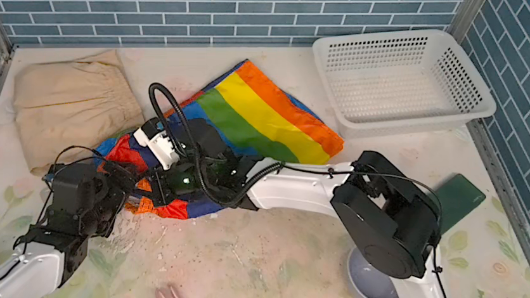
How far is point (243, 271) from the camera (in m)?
0.869
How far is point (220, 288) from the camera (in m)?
0.848
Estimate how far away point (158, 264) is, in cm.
87.5
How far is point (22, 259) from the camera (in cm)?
57.8
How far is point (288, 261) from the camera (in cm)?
87.9
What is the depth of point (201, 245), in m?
0.900
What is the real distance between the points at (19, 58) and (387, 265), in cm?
102.3
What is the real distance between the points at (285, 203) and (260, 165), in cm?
7.0
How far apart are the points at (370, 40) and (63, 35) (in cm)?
79.9
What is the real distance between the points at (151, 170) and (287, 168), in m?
0.271
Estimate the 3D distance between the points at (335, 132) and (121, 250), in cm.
51.7
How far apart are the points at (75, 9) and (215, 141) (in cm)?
64.1
